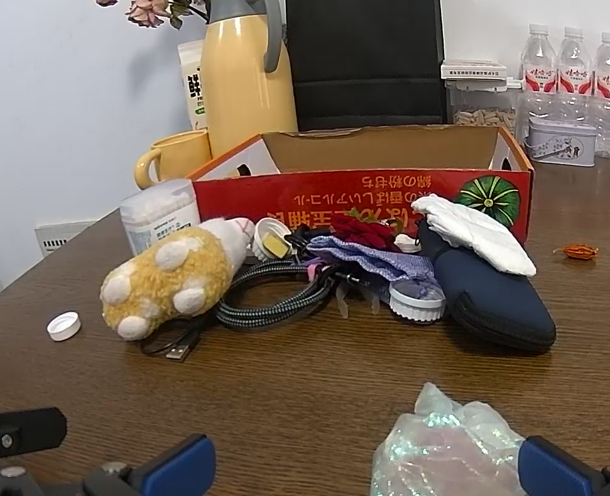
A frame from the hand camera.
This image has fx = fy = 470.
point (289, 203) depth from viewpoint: 426 millimeters
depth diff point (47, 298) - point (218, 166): -82 millimeters
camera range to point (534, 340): 240 millimeters
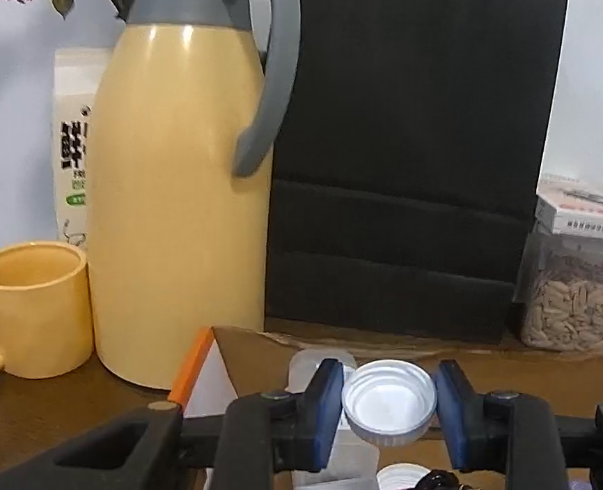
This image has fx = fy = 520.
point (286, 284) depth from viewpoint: 484 millimeters
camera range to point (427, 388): 137 millimeters
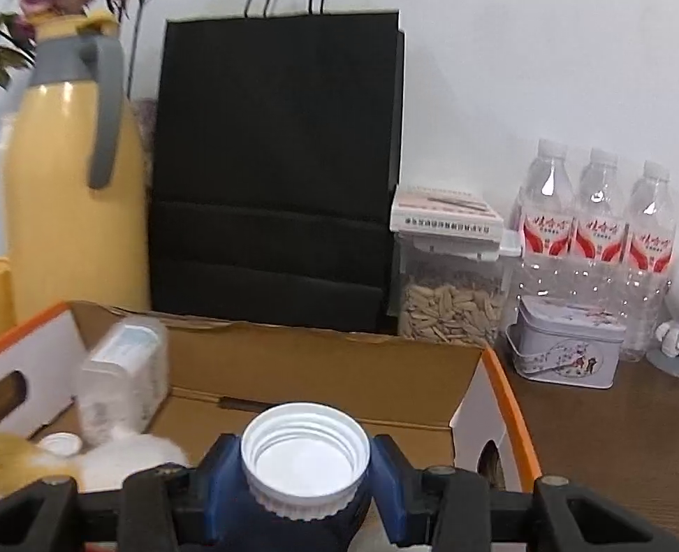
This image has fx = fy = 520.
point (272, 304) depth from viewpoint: 523 millimeters
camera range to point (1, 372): 286 millimeters
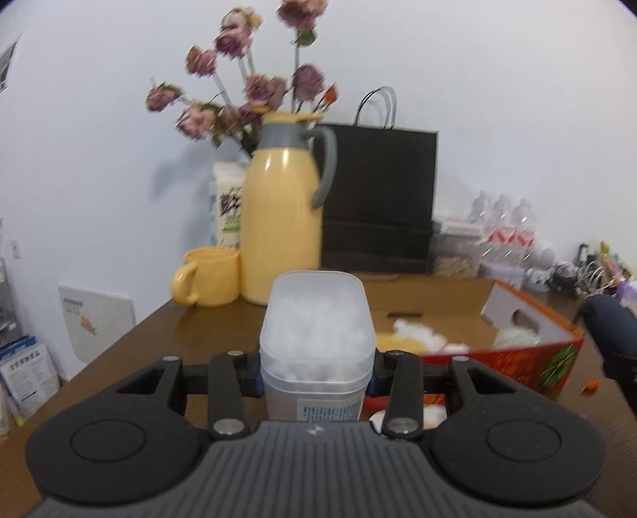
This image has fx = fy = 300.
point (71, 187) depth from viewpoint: 734 millimeters
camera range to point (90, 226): 761 millimeters
